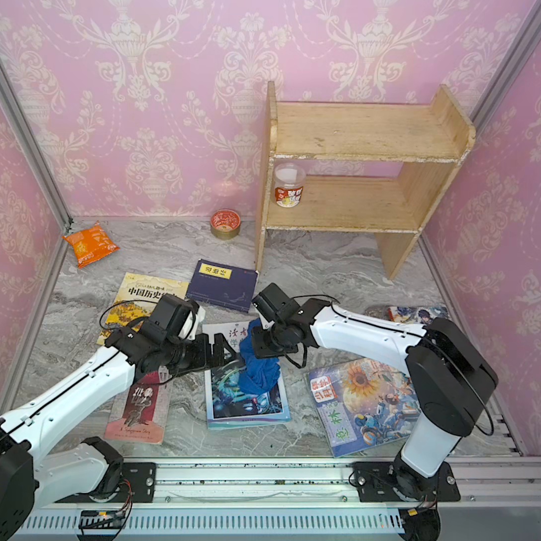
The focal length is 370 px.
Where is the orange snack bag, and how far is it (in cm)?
(90, 245), 111.7 cm
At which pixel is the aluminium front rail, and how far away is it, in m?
(258, 500), 0.729 m
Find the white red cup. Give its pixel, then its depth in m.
(289, 178), 0.945 m
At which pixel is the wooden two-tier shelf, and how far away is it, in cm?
(430, 140), 79.1 cm
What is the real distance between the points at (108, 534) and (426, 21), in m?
1.251
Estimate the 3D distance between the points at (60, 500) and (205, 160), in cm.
88.9
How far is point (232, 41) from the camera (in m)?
0.852
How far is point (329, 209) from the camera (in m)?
0.967
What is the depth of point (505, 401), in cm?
89.0
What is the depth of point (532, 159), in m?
0.829
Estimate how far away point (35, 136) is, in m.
1.039
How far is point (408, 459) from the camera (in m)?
0.634
